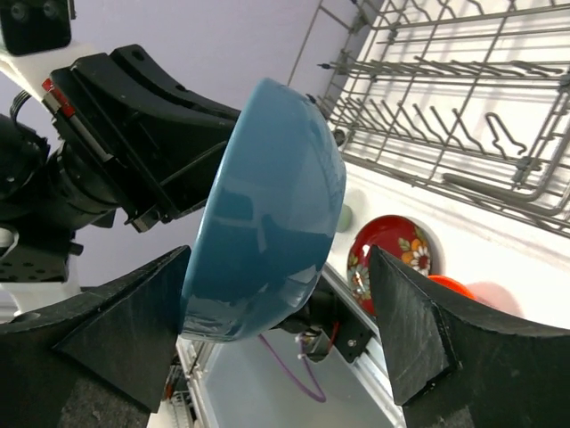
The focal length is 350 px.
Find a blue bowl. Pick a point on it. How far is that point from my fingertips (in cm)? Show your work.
Where the fingertips would meet: pixel (279, 255), depth ≈ 14.9 cm
Blue bowl: pixel (260, 251), depth ≈ 10.8 cm
Forward = object depth - fingertip depth = 10.8 - 14.9 = -4.1 cm
Right of the fingertips ≈ -0.4 cm
Down from the fingertips ≈ -0.6 cm
Total distance = sqrt(forward^2 + right^2 + down^2) = sqrt((-4.1)^2 + (-0.4)^2 + (-0.6)^2) = 4.2 cm
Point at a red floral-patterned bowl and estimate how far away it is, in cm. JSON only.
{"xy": [394, 234], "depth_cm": 55.0}
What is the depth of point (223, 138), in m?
0.193
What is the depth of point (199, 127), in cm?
19.2
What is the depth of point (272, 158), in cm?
10.8
